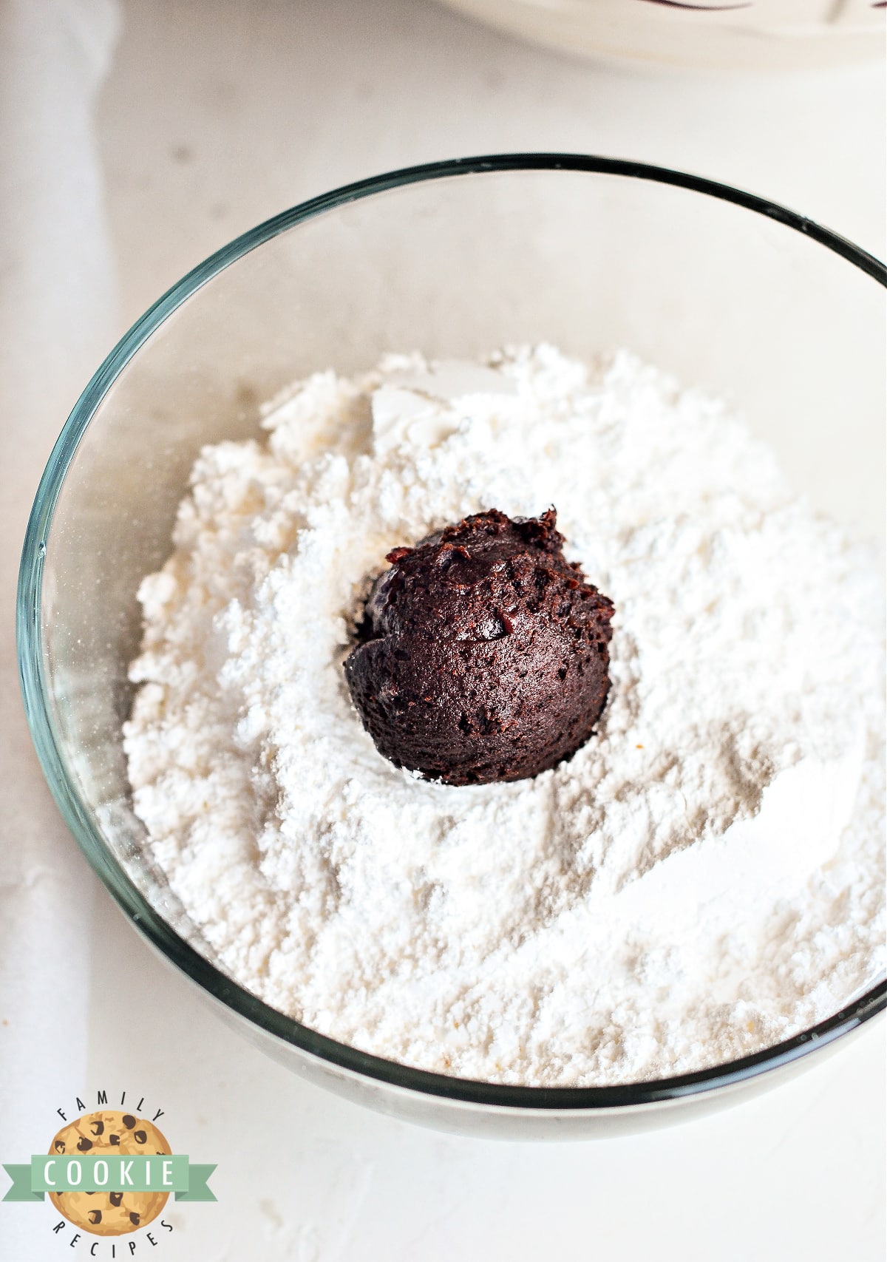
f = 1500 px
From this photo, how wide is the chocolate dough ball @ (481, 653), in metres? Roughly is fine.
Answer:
0.04 m.
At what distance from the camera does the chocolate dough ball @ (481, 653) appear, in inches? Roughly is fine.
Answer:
8 in.
